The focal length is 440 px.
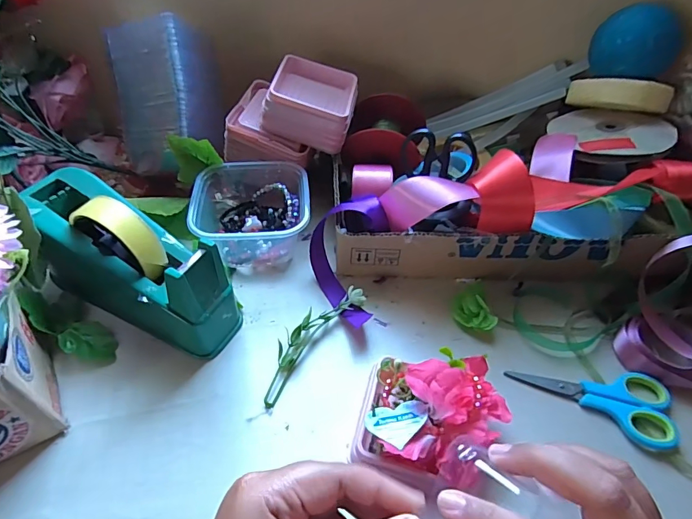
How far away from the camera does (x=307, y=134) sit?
477 millimetres

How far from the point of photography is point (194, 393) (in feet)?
1.17

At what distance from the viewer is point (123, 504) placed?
299mm

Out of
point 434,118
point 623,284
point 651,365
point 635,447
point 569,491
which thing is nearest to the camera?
point 569,491

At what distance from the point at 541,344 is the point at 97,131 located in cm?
60.5

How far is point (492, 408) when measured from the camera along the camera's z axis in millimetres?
322

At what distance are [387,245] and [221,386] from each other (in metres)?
0.19

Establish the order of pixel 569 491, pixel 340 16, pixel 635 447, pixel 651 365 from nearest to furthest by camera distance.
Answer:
1. pixel 569 491
2. pixel 635 447
3. pixel 651 365
4. pixel 340 16

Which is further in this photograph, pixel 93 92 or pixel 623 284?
pixel 93 92

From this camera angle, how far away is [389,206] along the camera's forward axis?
0.42m

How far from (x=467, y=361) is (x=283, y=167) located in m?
0.28

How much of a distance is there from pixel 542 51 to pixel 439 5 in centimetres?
14.0

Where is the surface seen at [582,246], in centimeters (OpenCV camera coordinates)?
(21.3, -1.2, 41.9)

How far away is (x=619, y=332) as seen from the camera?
0.40 meters

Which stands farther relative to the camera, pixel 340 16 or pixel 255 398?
pixel 340 16

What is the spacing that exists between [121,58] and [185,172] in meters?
0.14

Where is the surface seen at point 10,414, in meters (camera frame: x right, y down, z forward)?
(-0.230, 0.107, 0.278)

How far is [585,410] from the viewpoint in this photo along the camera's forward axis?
1.198ft

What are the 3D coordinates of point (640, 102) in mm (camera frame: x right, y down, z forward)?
(306, -164, 489)

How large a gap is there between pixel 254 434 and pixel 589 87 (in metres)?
0.50

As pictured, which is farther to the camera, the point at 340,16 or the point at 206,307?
the point at 340,16

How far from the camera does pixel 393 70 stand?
57.3 centimetres

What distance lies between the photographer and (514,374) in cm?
38.3
